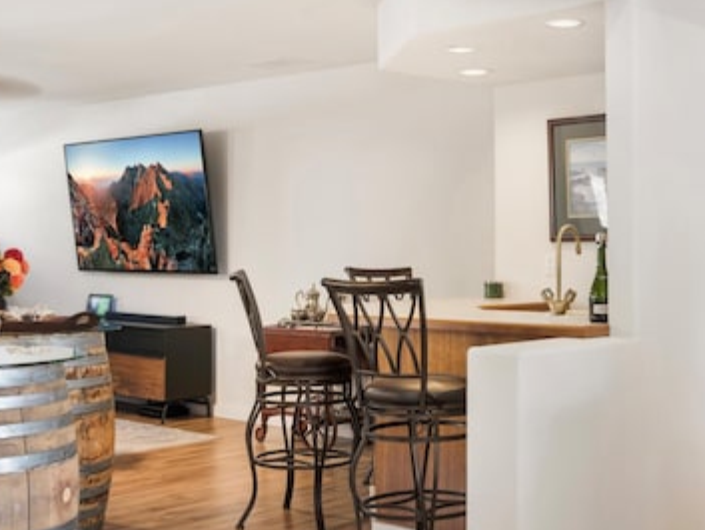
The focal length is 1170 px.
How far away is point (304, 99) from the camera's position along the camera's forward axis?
7.96m

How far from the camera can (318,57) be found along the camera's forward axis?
23.7 ft

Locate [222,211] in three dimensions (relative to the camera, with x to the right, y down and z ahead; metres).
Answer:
(-0.94, -0.39, 8.63)

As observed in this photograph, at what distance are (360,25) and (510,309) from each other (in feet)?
6.16

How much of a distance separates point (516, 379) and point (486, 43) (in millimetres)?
1953

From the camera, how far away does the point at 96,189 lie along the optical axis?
9.59 metres

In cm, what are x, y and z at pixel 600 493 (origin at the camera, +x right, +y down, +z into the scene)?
(81, 75, 379)

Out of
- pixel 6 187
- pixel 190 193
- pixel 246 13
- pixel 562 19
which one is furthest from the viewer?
pixel 6 187

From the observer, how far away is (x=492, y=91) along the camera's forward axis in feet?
21.8

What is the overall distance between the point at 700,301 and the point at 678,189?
17.4 inches

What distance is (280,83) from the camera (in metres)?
8.12

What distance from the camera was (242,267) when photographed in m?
8.45

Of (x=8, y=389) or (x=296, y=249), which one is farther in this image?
(x=296, y=249)

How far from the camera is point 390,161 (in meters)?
7.37

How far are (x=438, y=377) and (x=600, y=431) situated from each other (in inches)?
24.4

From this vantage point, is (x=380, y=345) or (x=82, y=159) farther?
(x=82, y=159)

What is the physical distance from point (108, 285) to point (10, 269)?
5.58 metres

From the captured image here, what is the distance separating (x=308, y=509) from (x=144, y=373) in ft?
10.8

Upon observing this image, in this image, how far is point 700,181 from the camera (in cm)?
436

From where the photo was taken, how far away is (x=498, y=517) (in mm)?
3539

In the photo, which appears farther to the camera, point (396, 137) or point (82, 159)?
point (82, 159)

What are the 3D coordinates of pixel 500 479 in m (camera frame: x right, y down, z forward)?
(0.45, 0.65, 3.53)

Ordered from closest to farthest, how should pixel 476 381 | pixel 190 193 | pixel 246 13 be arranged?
pixel 476 381 < pixel 246 13 < pixel 190 193
